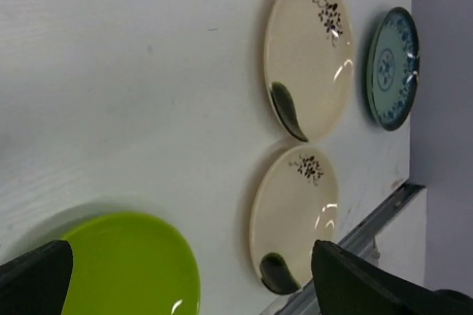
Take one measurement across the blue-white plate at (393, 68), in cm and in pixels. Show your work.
Real size: about 15.0 cm
Opposite edges: (392, 8), (392, 130)
Size in the image = 130 - 8 = 122 px
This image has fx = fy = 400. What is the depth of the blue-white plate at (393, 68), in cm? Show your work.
Depth = focal length * real size / size in the image = 400 * 15.0 / 122 = 49.2 cm
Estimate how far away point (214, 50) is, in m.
0.304
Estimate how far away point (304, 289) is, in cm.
45.6
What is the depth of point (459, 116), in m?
0.604
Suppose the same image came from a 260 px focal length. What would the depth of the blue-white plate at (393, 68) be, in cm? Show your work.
Depth = focal length * real size / size in the image = 260 * 15.0 / 122 = 32.0 cm
